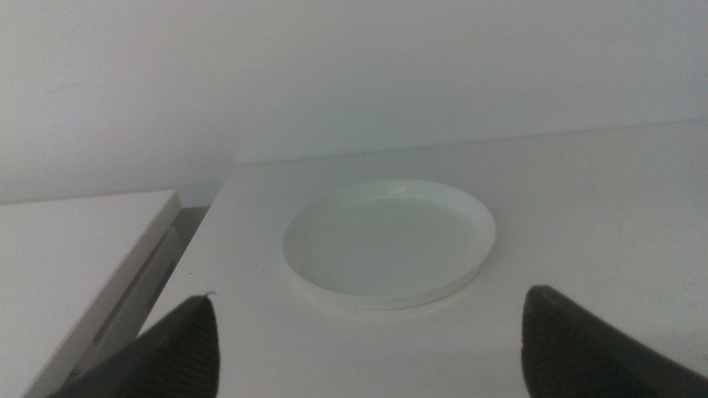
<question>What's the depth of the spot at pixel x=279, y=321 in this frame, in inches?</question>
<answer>14.9 in</answer>
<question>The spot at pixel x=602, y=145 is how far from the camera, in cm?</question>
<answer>56.8 cm</answer>
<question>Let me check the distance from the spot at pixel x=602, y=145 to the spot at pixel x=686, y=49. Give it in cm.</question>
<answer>14.0 cm</answer>
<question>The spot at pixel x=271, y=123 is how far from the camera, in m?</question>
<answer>0.612 m</answer>
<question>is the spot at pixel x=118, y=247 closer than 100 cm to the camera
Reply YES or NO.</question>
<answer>YES</answer>
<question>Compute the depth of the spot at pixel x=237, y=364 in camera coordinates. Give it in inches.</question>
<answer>13.6 in</answer>
